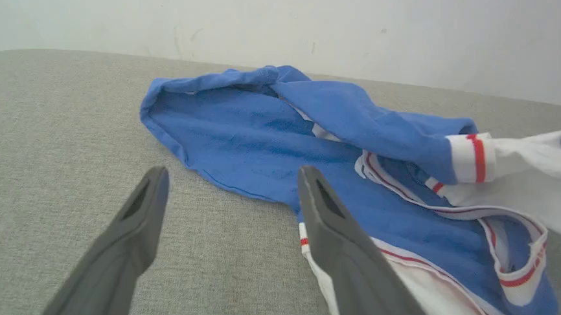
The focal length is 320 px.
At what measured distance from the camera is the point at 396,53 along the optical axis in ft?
2.133

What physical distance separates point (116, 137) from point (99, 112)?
5.1cm

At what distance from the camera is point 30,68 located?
0.362m

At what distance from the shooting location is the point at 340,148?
0.853ft

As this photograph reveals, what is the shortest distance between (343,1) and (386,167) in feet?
1.441

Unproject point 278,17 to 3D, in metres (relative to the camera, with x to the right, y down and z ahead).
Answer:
(-0.004, -0.260, 0.582)

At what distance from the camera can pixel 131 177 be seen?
0.235m

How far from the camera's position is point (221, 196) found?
23.5 cm

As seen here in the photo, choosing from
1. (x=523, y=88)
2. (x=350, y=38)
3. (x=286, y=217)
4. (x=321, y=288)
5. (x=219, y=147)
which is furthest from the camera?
(x=523, y=88)

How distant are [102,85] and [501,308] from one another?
39.5cm

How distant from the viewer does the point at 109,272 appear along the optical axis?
2.54 inches

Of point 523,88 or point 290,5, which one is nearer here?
point 290,5

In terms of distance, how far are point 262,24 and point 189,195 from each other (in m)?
0.452

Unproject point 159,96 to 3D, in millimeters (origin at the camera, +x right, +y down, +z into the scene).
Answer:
(-98, -49, 249)

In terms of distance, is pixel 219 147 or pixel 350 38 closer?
pixel 219 147

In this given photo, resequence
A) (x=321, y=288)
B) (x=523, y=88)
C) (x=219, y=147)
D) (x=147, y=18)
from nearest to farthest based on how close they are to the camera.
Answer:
(x=321, y=288) → (x=219, y=147) → (x=147, y=18) → (x=523, y=88)

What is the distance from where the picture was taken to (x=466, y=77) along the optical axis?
699mm

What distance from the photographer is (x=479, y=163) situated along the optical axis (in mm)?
193

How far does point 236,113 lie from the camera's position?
0.892 feet

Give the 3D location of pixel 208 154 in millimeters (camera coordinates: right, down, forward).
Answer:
(-59, -2, 257)

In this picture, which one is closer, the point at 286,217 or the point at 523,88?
the point at 286,217

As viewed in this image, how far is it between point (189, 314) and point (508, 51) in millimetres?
765

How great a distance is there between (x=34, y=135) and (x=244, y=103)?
0.185 m
